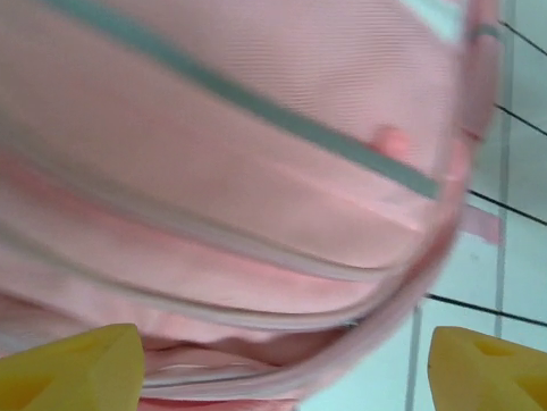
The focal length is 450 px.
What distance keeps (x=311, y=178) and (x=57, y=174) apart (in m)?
0.096

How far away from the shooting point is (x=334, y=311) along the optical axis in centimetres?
21.6

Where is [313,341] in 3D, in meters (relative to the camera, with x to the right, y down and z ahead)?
(0.020, 0.066, 0.222)

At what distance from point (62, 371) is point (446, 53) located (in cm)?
24.2

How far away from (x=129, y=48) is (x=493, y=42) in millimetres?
263

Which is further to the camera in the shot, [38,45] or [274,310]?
[274,310]

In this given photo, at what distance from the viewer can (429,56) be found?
236 millimetres

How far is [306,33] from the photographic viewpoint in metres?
0.200

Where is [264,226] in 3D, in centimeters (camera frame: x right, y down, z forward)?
(-0.3, 0.8, 17.6)

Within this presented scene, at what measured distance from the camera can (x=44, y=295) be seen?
0.548ft

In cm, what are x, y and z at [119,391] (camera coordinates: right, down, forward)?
(-2.9, 3.5, 8.6)

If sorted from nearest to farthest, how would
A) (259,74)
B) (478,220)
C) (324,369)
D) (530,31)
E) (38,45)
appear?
(38,45) < (259,74) < (324,369) < (478,220) < (530,31)

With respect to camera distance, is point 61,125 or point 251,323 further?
point 251,323

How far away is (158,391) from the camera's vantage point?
18.3 cm

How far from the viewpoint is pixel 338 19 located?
0.209m

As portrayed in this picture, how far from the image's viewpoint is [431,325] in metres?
0.357

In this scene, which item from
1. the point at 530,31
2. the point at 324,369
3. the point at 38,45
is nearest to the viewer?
the point at 38,45

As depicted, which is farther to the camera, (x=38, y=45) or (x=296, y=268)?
(x=296, y=268)

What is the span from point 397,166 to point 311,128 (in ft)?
0.161

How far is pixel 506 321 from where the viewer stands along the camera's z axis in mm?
403

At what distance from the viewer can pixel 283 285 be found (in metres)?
0.193

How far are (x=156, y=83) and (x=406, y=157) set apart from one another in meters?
0.124

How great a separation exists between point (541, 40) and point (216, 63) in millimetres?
477
